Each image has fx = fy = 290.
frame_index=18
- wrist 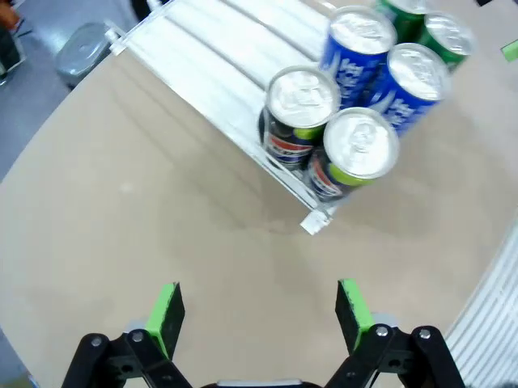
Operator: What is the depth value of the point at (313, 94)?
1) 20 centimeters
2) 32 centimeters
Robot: 1)
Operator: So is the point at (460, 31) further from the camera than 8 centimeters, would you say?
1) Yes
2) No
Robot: 1)
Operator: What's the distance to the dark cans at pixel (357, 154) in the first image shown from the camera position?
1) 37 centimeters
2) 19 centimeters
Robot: 2)
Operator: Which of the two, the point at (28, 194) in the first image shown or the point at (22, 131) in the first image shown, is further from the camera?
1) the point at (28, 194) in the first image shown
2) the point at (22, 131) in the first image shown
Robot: 2)
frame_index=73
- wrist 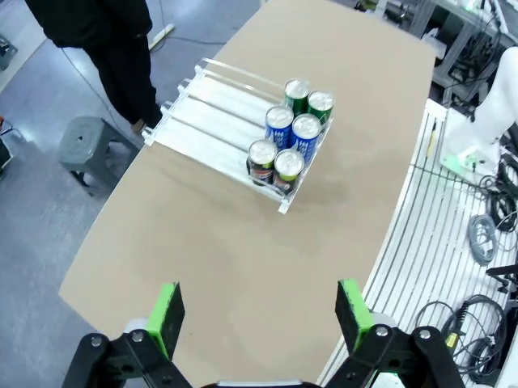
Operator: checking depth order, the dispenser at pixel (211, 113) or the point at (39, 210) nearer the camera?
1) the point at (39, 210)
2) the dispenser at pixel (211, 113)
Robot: 2)
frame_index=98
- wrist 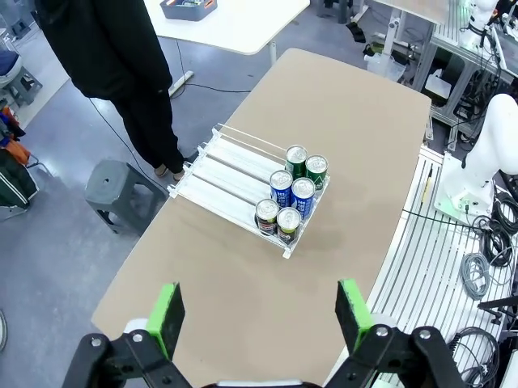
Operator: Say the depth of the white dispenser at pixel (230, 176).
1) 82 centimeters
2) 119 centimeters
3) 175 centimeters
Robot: 1)
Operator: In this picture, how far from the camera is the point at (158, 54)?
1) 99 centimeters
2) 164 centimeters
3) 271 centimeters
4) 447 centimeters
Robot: 1)
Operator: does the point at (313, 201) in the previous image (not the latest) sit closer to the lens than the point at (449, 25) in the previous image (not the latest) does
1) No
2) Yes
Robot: 2)
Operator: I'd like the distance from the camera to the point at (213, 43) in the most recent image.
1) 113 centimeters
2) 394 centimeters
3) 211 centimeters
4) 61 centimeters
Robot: 1)
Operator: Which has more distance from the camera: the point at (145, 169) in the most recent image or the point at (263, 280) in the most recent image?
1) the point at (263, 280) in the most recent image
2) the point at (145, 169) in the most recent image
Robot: 2)
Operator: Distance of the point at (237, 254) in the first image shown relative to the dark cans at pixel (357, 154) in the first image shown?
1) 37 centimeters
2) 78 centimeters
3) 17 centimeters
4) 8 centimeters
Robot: 3)
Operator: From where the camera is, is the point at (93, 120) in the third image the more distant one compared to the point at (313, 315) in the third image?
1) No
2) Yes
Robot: 2)
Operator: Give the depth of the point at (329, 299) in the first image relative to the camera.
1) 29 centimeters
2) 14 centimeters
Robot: 1)
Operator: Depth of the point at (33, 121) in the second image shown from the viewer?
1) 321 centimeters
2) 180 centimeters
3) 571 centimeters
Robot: 2)
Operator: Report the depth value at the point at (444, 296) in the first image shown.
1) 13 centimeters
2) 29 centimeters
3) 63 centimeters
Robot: 2)
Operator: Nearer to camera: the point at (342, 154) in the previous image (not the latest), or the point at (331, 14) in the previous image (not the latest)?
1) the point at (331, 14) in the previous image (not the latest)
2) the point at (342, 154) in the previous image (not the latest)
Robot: 2)
